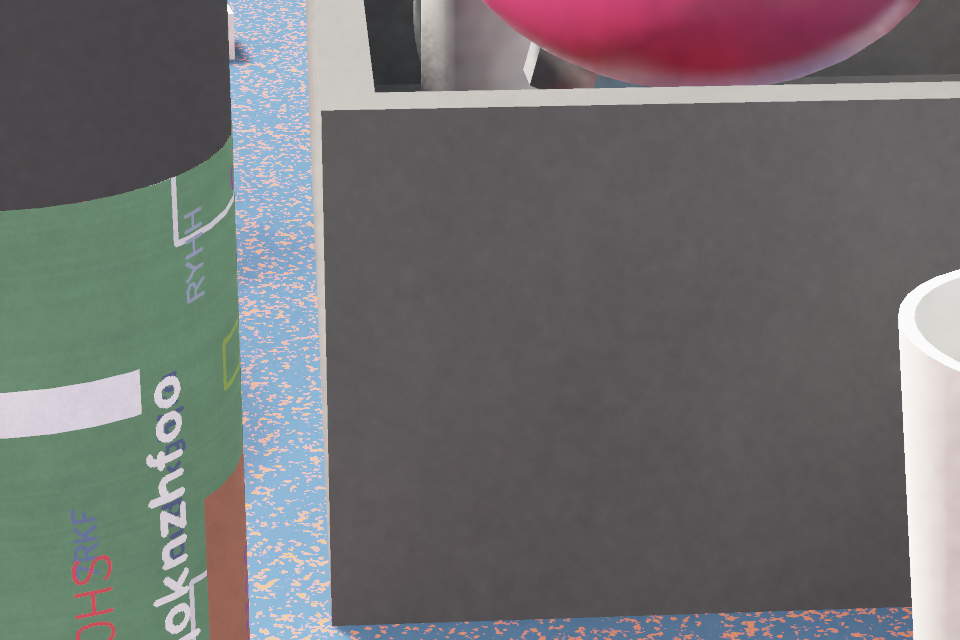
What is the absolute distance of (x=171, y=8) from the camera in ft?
1.28

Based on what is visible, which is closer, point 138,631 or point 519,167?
point 138,631

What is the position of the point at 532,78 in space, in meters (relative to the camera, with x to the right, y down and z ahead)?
(0.015, -0.068, 0.728)

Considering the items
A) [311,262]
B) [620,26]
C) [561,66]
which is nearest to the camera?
[620,26]

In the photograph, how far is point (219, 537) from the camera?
0.43 metres

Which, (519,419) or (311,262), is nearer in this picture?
(519,419)

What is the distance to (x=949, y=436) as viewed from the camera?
1.574 feet

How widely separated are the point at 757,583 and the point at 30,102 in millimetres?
252

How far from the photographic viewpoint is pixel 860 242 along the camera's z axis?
548 mm

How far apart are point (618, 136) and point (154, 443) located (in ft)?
0.52

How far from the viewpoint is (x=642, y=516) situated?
0.57 meters

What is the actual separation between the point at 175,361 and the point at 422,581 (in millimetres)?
172

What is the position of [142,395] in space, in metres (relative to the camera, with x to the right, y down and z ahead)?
(-0.053, 0.012, 0.407)

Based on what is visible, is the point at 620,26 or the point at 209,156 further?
the point at 620,26

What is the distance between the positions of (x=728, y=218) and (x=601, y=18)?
0.12 m

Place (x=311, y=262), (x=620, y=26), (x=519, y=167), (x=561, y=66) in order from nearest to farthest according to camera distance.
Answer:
(x=519, y=167) → (x=620, y=26) → (x=561, y=66) → (x=311, y=262)

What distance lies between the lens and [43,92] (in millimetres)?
381

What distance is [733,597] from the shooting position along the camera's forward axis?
0.58m

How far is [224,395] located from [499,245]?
0.13 m

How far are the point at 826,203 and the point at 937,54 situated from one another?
1.368 feet

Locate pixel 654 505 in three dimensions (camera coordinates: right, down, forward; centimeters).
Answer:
(3.8, 4.1, 56.8)

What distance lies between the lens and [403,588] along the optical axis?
22.50 inches

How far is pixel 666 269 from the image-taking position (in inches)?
21.53
